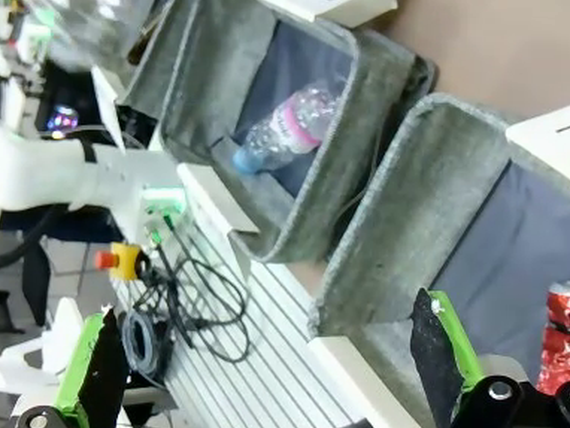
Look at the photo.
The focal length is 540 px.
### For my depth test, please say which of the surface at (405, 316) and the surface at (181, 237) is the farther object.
Farther: the surface at (181, 237)

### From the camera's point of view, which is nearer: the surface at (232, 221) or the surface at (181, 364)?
That would be the surface at (232, 221).

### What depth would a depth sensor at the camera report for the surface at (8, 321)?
110.5 inches or so.

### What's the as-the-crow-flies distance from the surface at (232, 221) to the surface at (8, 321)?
Roughly 110.7 inches in a straight line.

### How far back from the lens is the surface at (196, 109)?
Around 25.8 inches.

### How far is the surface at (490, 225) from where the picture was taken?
Looks like 16.3 inches.

